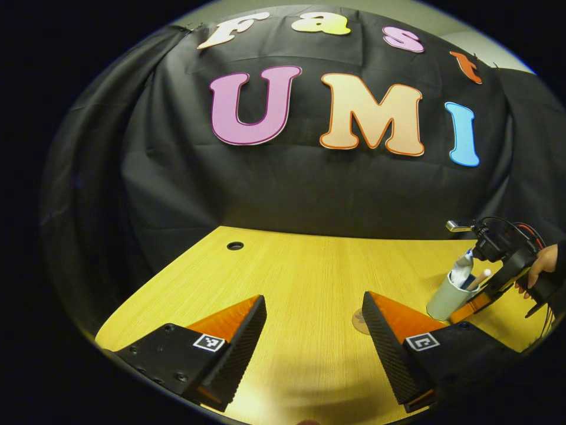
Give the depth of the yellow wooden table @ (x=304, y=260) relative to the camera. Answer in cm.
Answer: Looks like 49.8cm.
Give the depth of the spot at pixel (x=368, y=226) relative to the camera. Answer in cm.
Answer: Looks like 58.7cm.
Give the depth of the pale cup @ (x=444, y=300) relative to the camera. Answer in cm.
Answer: Looks like 20.8cm.
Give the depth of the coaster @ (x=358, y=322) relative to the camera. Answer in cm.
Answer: Looks like 26.6cm.
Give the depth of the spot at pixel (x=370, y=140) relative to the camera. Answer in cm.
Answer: Looks like 47.2cm.
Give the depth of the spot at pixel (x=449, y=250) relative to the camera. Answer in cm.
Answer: Looks like 46.1cm.
